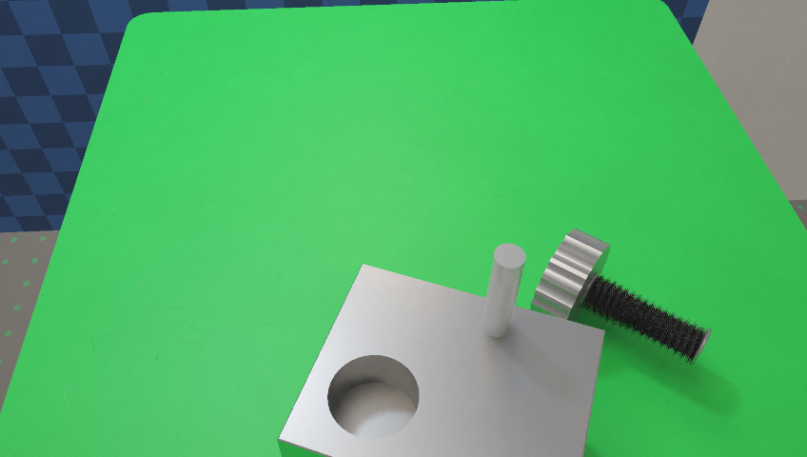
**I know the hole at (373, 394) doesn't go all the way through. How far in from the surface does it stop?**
0.020 meters

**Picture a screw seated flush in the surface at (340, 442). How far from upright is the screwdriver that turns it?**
0 degrees

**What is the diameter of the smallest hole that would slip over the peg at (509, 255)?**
0.010 meters

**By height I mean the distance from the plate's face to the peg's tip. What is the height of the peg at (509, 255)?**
0.040 meters

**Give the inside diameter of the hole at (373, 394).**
0.031 meters

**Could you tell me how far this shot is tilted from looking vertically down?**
41 degrees

